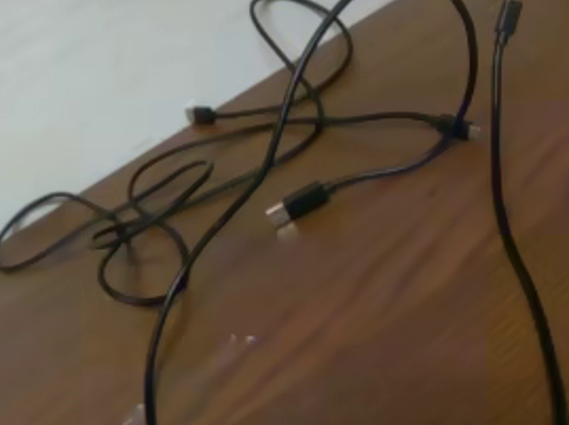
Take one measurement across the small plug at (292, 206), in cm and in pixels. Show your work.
Physical size ≈ 4.2 cm
Edge pixels: (268, 219), (327, 189)
Apparent size = √((327 - 268)² + (219 - 189)²) = 66 px
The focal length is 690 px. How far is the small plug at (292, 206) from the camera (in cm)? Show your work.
Depth = focal length · physical size / apparent size = 690 · 4.2 / 66 = 43.9 cm
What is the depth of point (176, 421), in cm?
34.5
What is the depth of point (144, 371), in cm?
38.8
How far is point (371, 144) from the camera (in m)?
0.469
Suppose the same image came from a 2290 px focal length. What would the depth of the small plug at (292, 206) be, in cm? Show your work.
Depth = focal length · physical size / apparent size = 2290 · 4.2 / 66 = 145.7 cm
